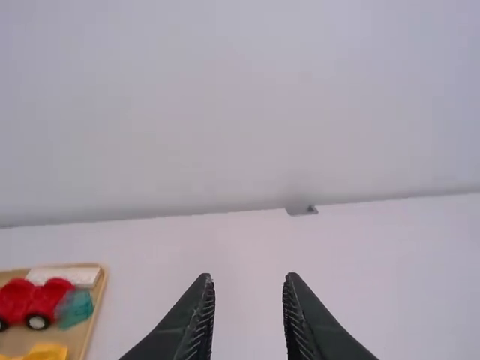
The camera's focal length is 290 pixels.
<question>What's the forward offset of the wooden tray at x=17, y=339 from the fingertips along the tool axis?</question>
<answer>15.7 cm</answer>
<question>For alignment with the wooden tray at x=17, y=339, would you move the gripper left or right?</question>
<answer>left</answer>
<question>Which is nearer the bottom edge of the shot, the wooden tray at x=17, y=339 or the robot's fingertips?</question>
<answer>the wooden tray at x=17, y=339</answer>
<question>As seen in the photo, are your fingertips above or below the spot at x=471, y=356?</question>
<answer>above</answer>
